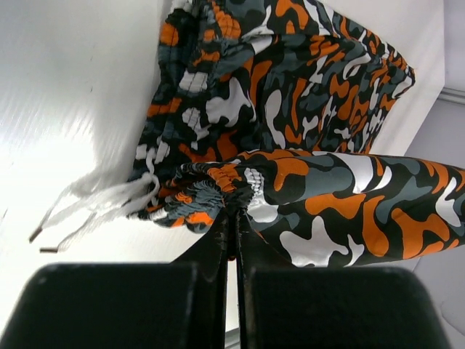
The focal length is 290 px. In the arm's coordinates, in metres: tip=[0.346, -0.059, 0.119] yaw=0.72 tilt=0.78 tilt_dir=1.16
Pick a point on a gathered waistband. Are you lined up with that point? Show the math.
Gathered waistband: pixel (221, 182)
Spot straight below the gripper: (136, 140)
Error right in the picture: about 0.000 m
Error up in the picture: about 0.013 m (measured parallel to the ground, though from here the point appears below the landing spot)
Picture right, in the arm's axes = (cos(yaw), sin(yaw)) = (cos(0.72), sin(0.72)) = (0.752, 0.659)
Picture up, in the arm's axes = (-sin(yaw), cos(yaw)) = (-0.659, 0.752)
Move = error right * picture right + error up * picture up = 0.000 * (0.752, 0.659) + 0.013 * (-0.659, 0.752) = (-0.009, 0.010) m
New position = tip + move = (0.346, -0.059) + (-0.009, 0.010) = (0.337, -0.049) m
Length of the move = sqrt((-0.009)^2 + 0.010^2) = 0.013 m
Lined up (within 0.02 m)? 0.013 < 0.02, so yes
